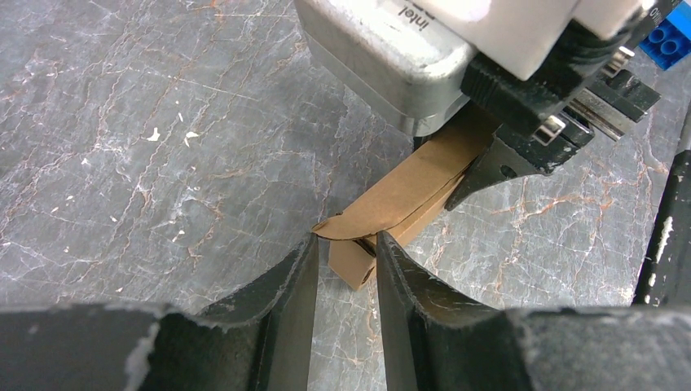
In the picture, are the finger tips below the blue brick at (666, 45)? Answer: yes
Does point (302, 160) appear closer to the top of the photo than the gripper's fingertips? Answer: yes
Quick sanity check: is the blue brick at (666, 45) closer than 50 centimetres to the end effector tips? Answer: yes
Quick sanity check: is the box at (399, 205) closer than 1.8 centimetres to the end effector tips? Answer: no
